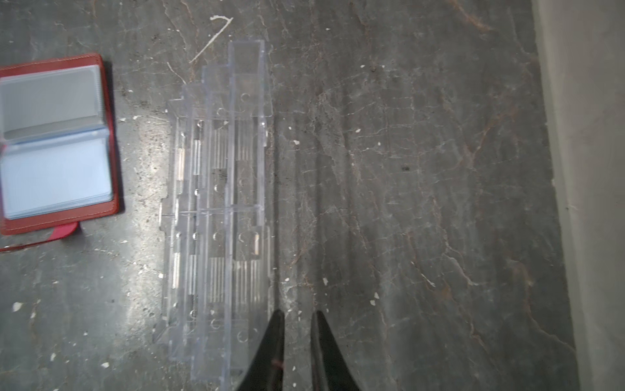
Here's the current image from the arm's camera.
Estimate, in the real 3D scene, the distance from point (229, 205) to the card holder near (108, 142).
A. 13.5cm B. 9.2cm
A
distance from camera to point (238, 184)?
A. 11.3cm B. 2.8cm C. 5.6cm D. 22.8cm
D
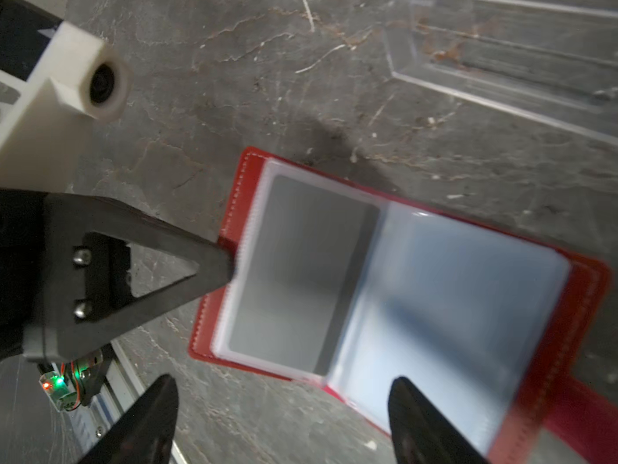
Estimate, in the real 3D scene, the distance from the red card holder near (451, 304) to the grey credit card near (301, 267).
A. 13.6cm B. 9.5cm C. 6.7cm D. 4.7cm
C
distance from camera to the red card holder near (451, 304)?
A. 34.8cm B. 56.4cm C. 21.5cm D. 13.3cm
D
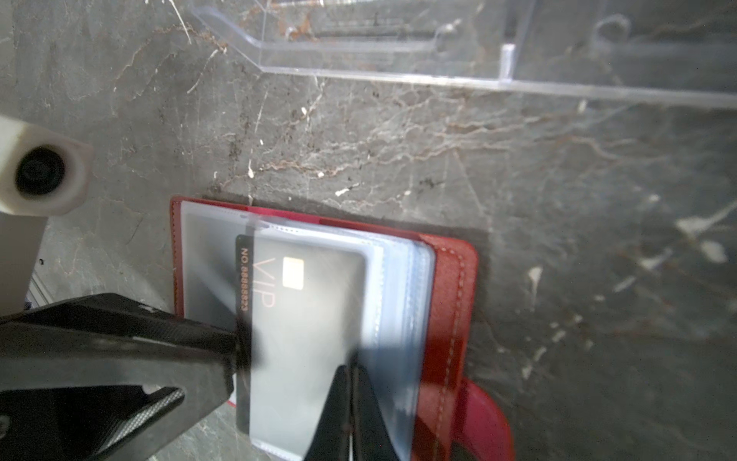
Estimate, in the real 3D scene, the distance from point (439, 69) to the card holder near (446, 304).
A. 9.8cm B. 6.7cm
B
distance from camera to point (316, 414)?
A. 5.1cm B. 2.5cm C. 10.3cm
C
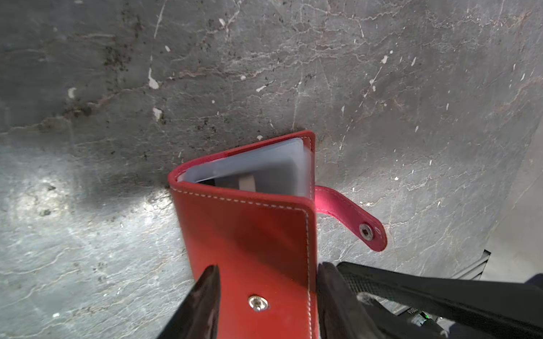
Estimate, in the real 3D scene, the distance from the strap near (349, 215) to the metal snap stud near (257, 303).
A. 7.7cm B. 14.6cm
A
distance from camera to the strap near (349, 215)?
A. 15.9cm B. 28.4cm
A
